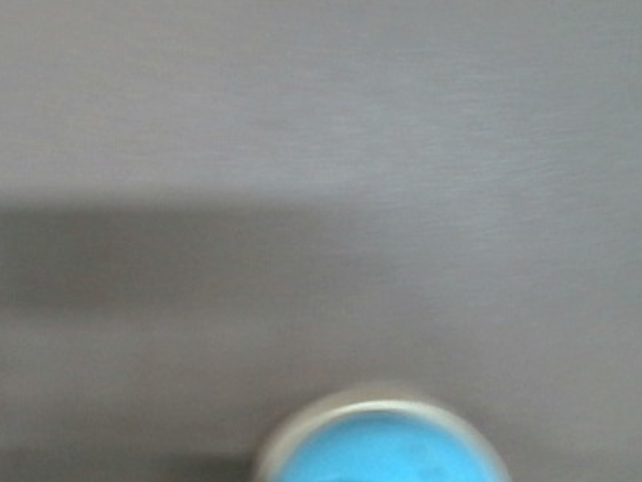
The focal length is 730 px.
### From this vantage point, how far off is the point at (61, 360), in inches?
7.4 in

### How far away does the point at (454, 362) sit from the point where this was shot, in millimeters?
199 mm

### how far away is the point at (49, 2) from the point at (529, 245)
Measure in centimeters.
14.0 cm

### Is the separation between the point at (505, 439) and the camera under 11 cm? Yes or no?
no

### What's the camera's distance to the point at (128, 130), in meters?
0.187 m

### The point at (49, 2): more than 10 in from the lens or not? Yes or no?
no

